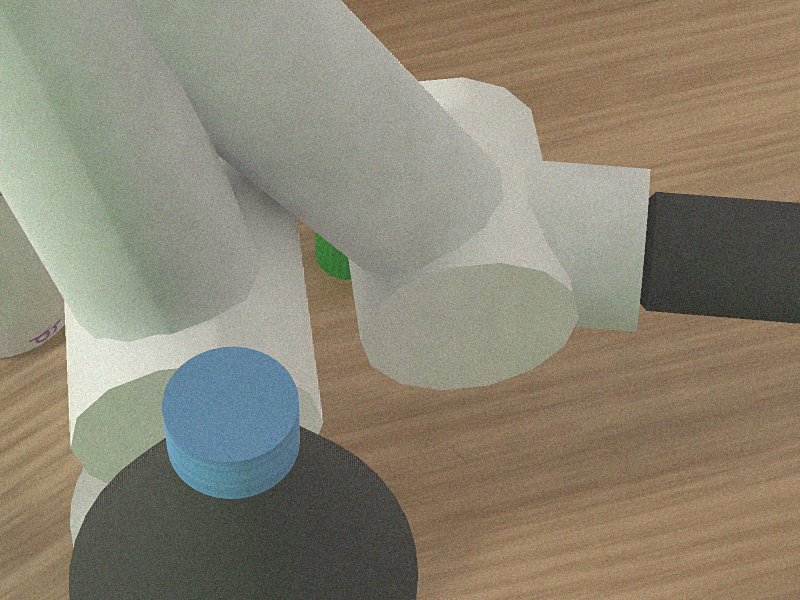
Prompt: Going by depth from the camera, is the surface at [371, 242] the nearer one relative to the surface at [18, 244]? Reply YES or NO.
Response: YES

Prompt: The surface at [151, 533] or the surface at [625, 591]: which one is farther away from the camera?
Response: the surface at [625, 591]

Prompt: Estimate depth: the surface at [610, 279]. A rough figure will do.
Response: around 68 cm

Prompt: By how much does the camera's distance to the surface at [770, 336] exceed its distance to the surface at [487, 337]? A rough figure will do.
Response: around 12 cm

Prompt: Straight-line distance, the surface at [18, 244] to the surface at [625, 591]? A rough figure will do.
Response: around 27 cm

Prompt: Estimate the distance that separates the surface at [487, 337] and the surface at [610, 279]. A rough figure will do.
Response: around 5 cm

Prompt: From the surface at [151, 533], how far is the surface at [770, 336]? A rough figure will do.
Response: around 43 cm

